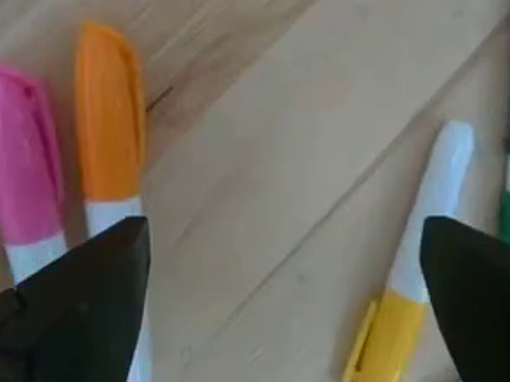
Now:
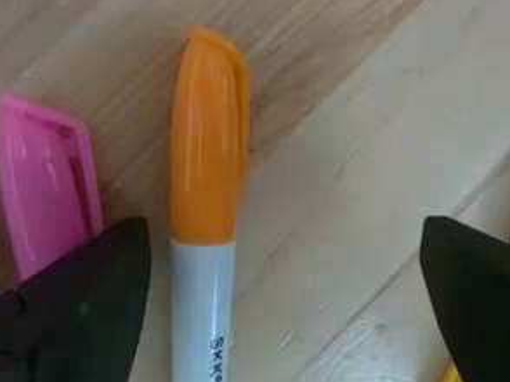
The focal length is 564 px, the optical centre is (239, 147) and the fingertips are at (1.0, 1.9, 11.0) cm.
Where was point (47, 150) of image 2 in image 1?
[17, 105]
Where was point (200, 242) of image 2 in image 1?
[105, 198]
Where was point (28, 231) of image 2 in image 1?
[3, 176]
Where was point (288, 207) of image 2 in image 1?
[211, 171]
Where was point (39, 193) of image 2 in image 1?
[11, 142]
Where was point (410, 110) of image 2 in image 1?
[316, 87]
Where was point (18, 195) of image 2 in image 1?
out of view
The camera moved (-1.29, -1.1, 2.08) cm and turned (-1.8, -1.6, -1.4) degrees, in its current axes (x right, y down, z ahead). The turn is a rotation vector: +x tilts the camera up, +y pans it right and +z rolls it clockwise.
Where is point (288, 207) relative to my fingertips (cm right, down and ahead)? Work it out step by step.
In image 1: (211, 171)
Lens distortion: small
Without the rotation = (211, 171) rotated by (1.8, 1.6, 1.4) degrees = (226, 153)
Parallax in x = 226 − 288 = -62 px
Pixels from centre = 226 − 239 = -13 px
Depth = (focal length × move right − pixels from centre × move ahead) ÷ parallax = (564 × (-1.29) − (-13) × 2.08) ÷ (-62) = (-727.56 − (-27.04)) ÷ (-62) = -700.52 ÷ (-62) = 11.3 cm
Right of the camera = (x − centre x) × depth ÷ focal length = (288 − 239) × 11.3 ÷ 564 = 1.0 cm
Down from the camera = (y − centre y) × depth ÷ focal length = (207 − 147) × 11.3 ÷ 564 = 1.2 cm
Offset = (right, down, depth) − fingertips = (1.0, 1.2, 11.3) − (1.0, 1.9, 11.0) = (0.0, -0.7, 0.3) cm
Between the fingers? maybe
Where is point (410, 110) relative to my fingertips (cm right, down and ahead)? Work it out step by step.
In image 1: (316, 87)
Lens distortion: small
Without the rotation = (316, 87) rotated by (1.8, 1.6, 1.4) degrees = (334, 71)
Parallax in x = 334 − 410 = -76 px
Pixels from centre = 334 − 239 = 95 px
Depth = (focal length × move right − pixels from centre × move ahead) ÷ parallax = (564 × (-1.29) − 95 × 2.08) ÷ (-76) = (-727.56 − 197.6) ÷ (-76) = -925.16 ÷ (-76) = 12.2 cm
Right of the camera = (x − centre x) × depth ÷ focal length = (410 − 239) × 12.2 ÷ 564 = 3.7 cm
Down from the camera = (y − centre y) × depth ÷ focal length = (110 − 147) × 12.2 ÷ 564 = -0.8 cm
Offset = (right, down, depth) − fingertips = (3.7, -0.8, 12.2) − (1.0, 1.9, 11.0) = (2.7, -2.7, 1.2) cm
Between the fingers? no
